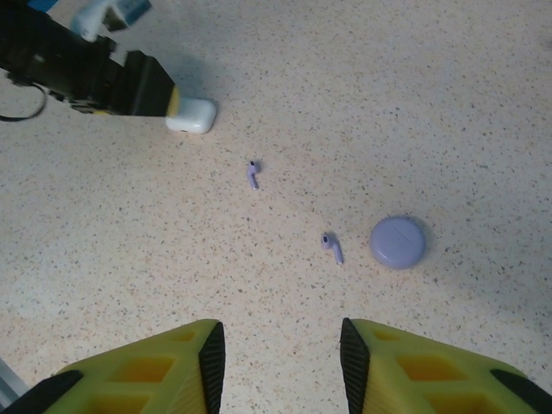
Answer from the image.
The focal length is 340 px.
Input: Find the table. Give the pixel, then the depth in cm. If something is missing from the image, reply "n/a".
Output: (448, 95), 37.3 centimetres
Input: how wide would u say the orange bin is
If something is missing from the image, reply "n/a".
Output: n/a
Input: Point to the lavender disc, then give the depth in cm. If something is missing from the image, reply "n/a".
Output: (398, 241), 30.2 centimetres
